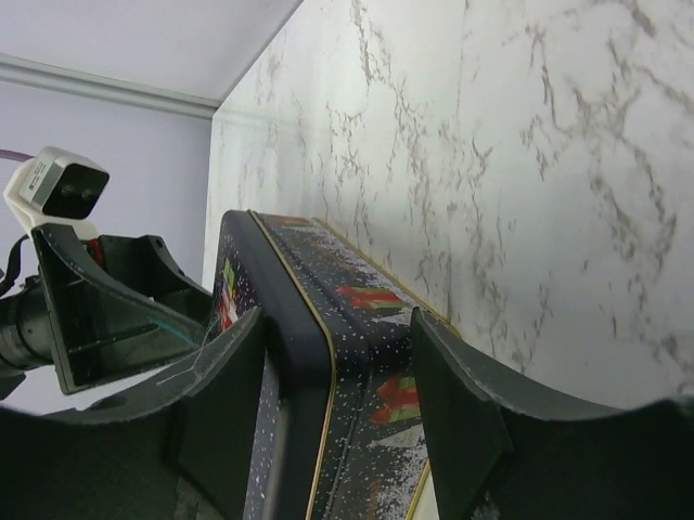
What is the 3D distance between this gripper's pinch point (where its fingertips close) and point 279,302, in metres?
0.024

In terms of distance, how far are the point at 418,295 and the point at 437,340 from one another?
74 millimetres

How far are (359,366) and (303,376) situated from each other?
0.018 metres

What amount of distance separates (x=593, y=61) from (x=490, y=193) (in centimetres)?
5.0

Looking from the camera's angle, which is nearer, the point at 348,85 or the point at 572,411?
the point at 572,411

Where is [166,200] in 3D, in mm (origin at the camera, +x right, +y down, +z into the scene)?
(-305, -102, 720)

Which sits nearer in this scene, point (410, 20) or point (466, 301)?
point (466, 301)

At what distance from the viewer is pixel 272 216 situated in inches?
10.24

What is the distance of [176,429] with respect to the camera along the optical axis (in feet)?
0.225

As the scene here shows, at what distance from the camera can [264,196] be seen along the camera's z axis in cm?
40.0

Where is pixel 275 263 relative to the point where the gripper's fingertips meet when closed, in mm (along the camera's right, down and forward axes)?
(-29, -19, 42)

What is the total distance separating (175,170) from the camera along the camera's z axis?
722 millimetres

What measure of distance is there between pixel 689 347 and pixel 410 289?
10.8cm

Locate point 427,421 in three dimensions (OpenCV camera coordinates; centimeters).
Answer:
(2.5, 4.8, 12.7)

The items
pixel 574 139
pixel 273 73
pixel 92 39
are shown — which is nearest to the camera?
pixel 574 139

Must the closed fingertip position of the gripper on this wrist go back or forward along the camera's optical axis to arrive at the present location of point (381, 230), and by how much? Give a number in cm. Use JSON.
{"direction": "forward", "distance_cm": 6.6}

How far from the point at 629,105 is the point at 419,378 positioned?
0.325 ft

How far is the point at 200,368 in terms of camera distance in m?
0.092

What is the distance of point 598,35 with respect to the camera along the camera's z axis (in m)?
0.119

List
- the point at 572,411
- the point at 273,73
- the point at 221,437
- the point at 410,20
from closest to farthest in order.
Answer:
1. the point at 572,411
2. the point at 221,437
3. the point at 410,20
4. the point at 273,73

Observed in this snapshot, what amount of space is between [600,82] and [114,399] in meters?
0.142

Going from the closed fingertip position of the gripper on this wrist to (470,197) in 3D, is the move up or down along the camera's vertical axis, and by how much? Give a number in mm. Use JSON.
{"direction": "up", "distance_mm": 45}

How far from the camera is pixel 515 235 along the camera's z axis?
141 millimetres

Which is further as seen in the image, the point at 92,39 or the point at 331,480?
the point at 92,39

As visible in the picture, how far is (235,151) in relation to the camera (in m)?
0.519

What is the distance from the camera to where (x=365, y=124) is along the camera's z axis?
234 mm

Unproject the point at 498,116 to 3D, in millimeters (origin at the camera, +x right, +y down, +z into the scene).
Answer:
(55, -52, 150)
